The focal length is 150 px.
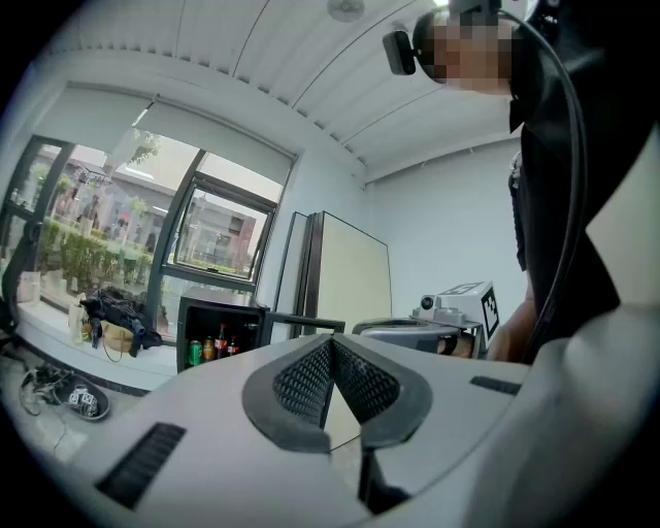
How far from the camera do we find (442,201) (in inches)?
50.19

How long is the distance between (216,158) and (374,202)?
1.895 metres

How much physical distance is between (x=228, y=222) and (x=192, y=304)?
1117mm

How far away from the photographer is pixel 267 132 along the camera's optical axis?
1.284 m

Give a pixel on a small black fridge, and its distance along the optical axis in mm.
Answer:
[223, 308], 569 mm

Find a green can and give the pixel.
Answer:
(194, 353)

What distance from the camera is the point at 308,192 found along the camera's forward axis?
4.873 ft

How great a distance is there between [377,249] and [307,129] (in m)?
1.523

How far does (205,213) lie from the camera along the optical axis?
3.944 ft

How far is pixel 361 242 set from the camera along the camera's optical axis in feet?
4.541

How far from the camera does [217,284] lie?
1.232 m

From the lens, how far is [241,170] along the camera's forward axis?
4.372 ft

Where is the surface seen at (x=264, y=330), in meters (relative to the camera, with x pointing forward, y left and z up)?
(0.635, 0.297, -0.313)

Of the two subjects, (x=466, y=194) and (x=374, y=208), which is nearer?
(x=466, y=194)

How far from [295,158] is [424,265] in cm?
179.0

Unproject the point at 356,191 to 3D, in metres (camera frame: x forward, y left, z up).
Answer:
(1.944, -0.341, 0.927)

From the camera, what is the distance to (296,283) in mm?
1252

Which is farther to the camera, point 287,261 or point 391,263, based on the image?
point 391,263
